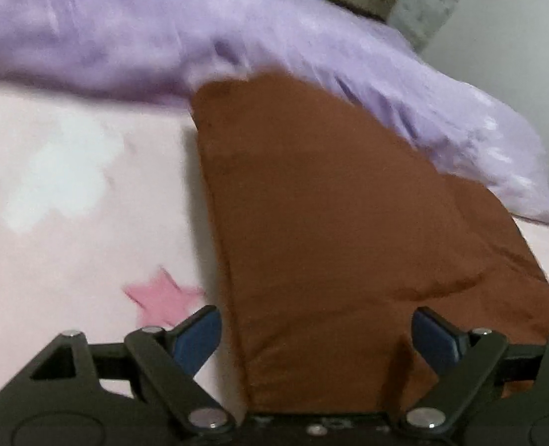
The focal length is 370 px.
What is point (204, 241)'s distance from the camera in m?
0.301

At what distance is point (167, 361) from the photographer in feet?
0.265

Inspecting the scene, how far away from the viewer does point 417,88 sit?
683 millimetres

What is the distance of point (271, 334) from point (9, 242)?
0.199 meters

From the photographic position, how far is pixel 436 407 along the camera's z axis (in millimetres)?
59

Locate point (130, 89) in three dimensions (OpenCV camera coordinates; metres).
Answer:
(-0.170, -0.152, 0.383)

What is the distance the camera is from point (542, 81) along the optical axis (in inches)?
52.73

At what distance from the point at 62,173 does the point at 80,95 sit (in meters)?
0.129

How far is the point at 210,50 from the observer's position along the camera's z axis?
435mm

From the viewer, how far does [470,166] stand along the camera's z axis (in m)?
0.570

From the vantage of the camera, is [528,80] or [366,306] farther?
[528,80]

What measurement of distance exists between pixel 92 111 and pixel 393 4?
250.4cm

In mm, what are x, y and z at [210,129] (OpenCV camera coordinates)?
(-53, -75, 289)

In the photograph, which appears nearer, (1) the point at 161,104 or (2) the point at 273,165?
(2) the point at 273,165

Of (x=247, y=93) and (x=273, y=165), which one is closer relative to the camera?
(x=273, y=165)

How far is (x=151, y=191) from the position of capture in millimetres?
314

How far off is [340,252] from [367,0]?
2526mm
